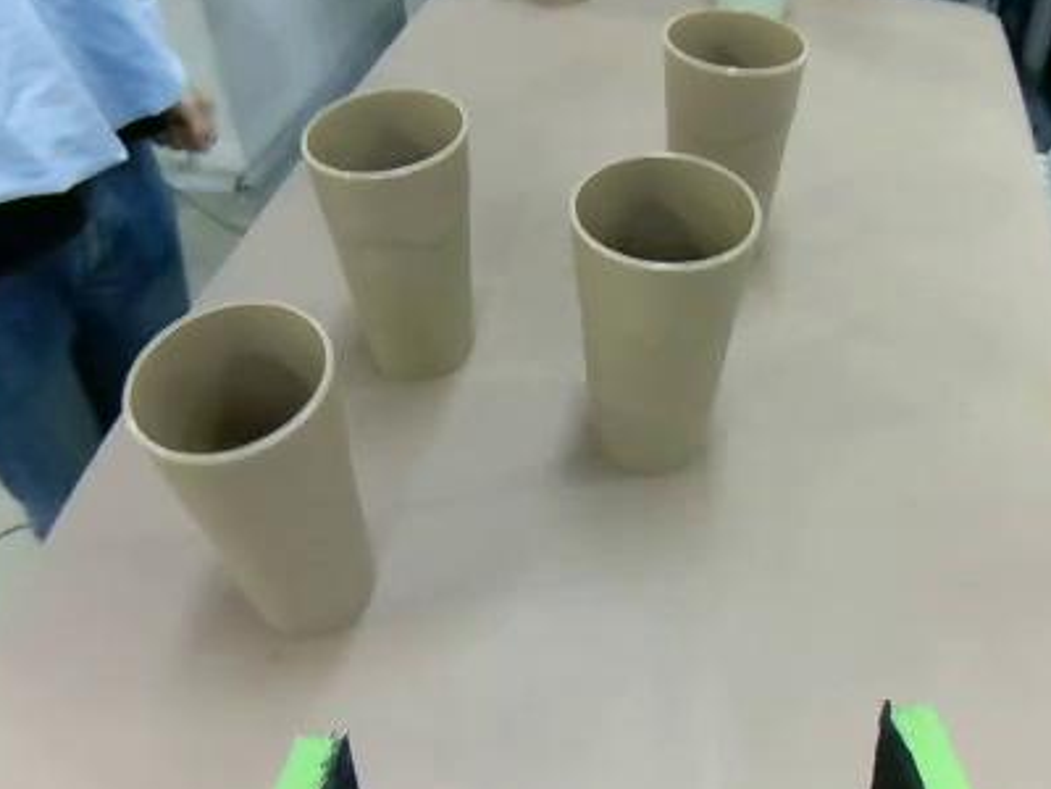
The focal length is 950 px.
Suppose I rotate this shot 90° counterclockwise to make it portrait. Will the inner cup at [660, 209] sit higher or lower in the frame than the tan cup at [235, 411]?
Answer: Higher.
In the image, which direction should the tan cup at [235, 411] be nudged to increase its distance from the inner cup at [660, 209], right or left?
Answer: Left.
